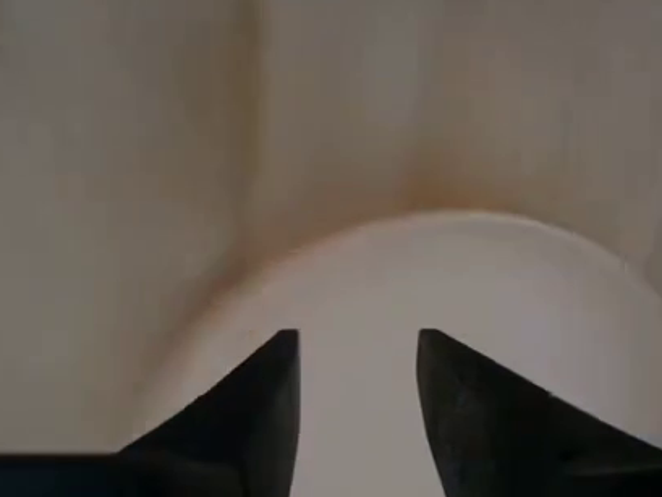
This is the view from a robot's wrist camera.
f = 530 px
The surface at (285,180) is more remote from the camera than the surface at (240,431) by 9.3 cm.
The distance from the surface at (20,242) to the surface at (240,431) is 11.3 cm.
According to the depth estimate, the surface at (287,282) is 16.8 cm from the camera.
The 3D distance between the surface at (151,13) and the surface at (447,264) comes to 11.8 cm.
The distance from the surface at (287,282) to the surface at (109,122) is 7.0 cm.
